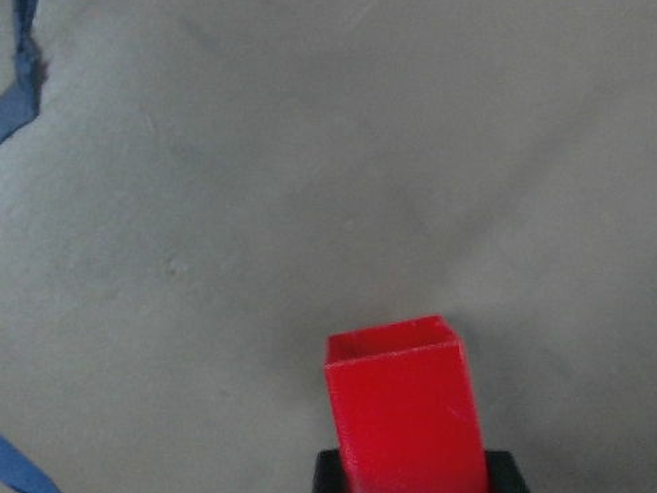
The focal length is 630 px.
the point at (477, 74) camera distance: 168 mm
estimated depth of the point at (26, 302): 173 mm
the point at (338, 336) range from camera: 158 mm
the point at (265, 337) distance from viewpoint: 174 mm
the point at (193, 209) depth: 171 mm
the point at (26, 302)–the point at (193, 209) distance: 51 mm
the point at (229, 263) range from camera: 172 mm
